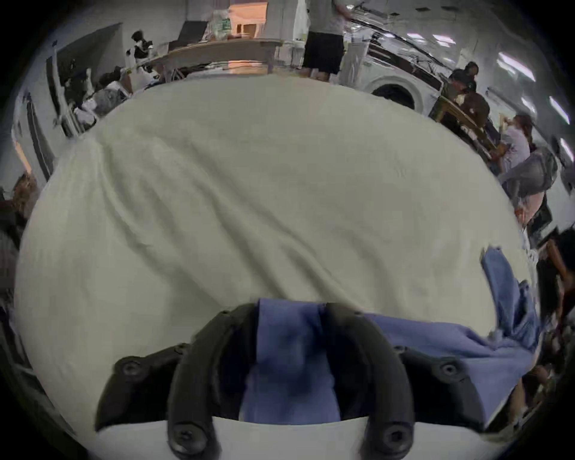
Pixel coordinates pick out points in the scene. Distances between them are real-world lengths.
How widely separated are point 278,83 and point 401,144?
40.2 cm

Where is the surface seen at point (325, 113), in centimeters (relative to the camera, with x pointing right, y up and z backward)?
(7.0, 22.3, -26.9)

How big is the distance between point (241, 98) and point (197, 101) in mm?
104

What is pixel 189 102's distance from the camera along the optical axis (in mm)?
264

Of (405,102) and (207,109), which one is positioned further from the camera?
(405,102)

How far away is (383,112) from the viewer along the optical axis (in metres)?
0.373

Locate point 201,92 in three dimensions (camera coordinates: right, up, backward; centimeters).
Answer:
(-23.0, 36.7, -31.4)

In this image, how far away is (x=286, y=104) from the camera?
0.900 feet

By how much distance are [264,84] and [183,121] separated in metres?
0.307

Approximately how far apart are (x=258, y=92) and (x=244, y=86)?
97 millimetres

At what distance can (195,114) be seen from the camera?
8.85 inches

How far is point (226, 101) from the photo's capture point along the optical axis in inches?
10.51

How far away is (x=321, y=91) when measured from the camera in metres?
0.385

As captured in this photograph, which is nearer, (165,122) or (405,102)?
(165,122)

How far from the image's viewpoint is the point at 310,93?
350mm

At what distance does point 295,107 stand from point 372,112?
23.0cm

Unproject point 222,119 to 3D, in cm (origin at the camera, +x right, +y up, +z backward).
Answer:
(-10.0, 17.0, -21.3)

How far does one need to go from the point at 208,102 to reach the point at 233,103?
0.059 meters

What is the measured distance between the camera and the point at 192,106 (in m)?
0.251

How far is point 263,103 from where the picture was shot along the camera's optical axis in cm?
26.6

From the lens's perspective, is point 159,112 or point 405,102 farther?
point 405,102
